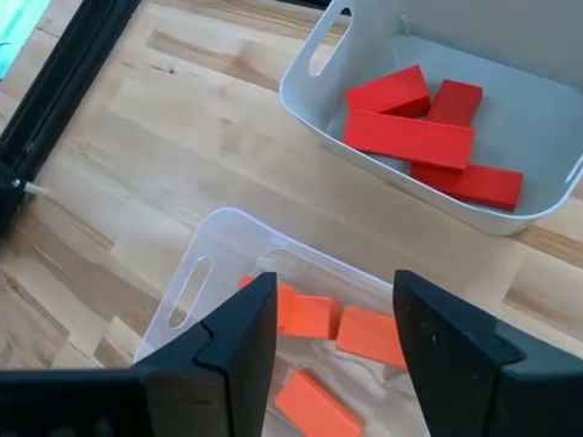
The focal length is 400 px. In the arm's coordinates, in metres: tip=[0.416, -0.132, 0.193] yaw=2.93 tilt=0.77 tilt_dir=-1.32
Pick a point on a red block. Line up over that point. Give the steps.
Red block: at (420, 141)
Where the gripper would land: (427, 325)
Error right in the image ≈ 0.011 m
Error up in the image ≈ 0.125 m
Image right, in the arm's axes = (cos(yaw), sin(yaw)) = (cos(2.93), sin(2.93)) = (-0.978, 0.210)
Image up, in the arm's axes = (-sin(yaw), cos(yaw)) = (-0.210, -0.978)
Move = error right × image right + error up × image up = 0.011 × (-0.978, 0.210) + 0.125 × (-0.210, -0.978) = (-0.037, -0.120) m
Goal = tip + move = (0.416, -0.132) + (-0.037, -0.120) = (0.379, -0.252) m
Distance to move = √((-0.037)² + (-0.120)²) = 0.126 m
Lined up before moving (within 0.02 m)? 0.126 ≥ 0.02, so no
